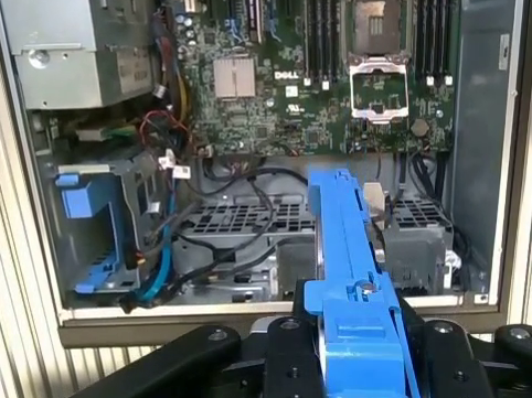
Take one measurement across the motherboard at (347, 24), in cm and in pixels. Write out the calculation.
True size ≈ 31.6 cm
Endpoints: (171, 24), (459, 24)
Size in pixels = 459 - 171 = 288 px
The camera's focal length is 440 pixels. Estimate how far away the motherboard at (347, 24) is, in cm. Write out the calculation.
Depth = focal length * true size / size in pixels = 440 * 31.6 / 288 = 48.3 cm
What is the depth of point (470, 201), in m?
0.468
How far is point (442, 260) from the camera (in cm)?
43.0
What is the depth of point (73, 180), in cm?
37.2
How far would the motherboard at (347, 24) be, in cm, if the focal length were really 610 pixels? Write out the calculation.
Depth = focal length * true size / size in pixels = 610 * 31.6 / 288 = 66.9 cm
